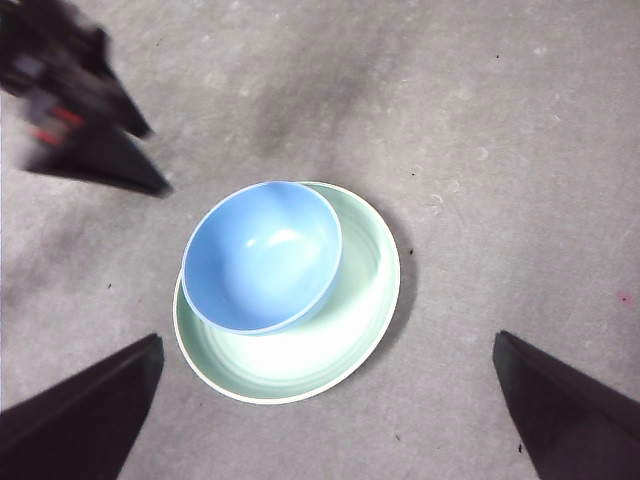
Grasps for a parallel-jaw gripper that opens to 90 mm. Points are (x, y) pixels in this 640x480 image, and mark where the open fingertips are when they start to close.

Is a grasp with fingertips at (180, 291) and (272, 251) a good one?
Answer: Yes

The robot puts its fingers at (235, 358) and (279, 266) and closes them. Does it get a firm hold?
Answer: Yes

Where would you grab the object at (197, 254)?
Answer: [[204, 332], [284, 266]]

